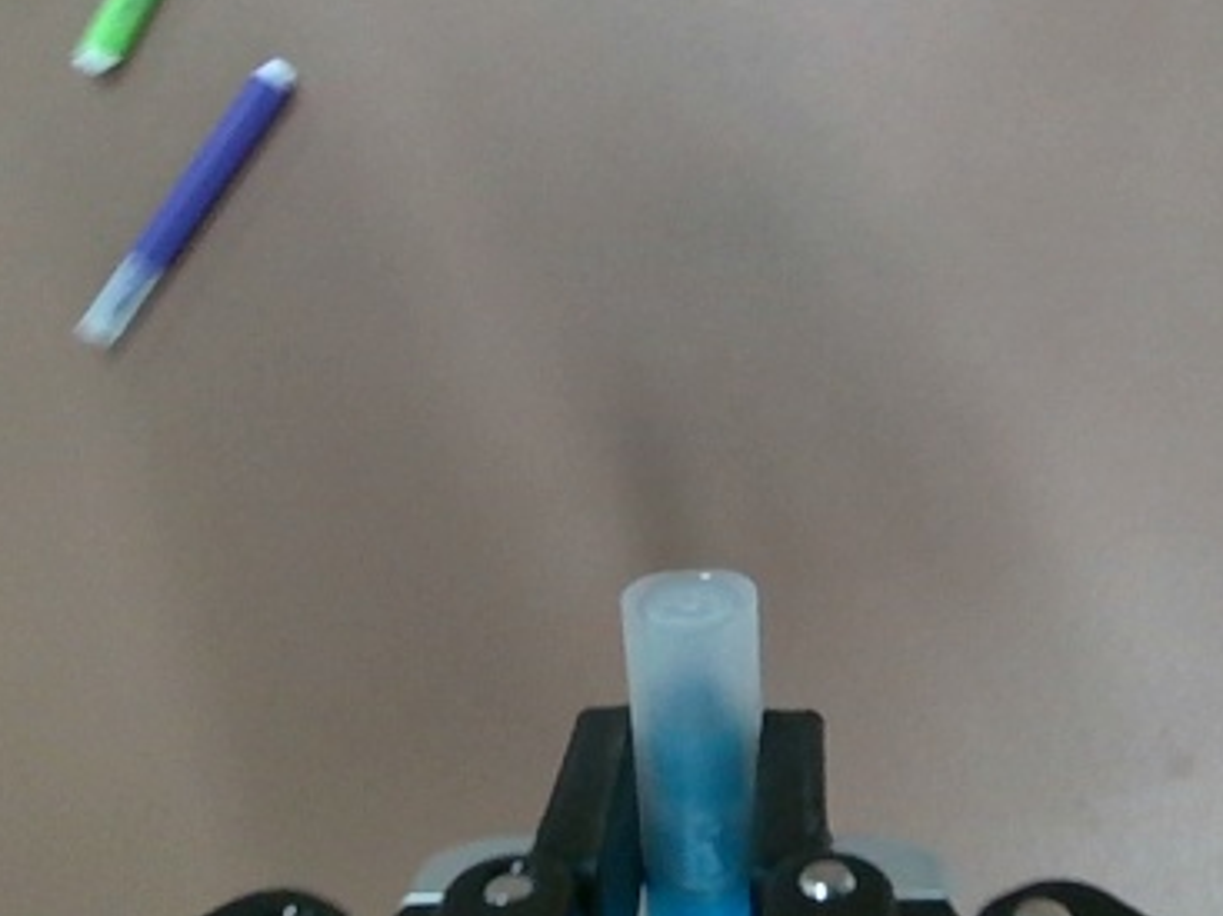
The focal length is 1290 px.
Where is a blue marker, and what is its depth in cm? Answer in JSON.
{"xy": [268, 88], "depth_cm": 52.6}
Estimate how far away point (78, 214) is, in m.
0.54
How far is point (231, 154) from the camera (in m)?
0.52
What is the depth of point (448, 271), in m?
0.50
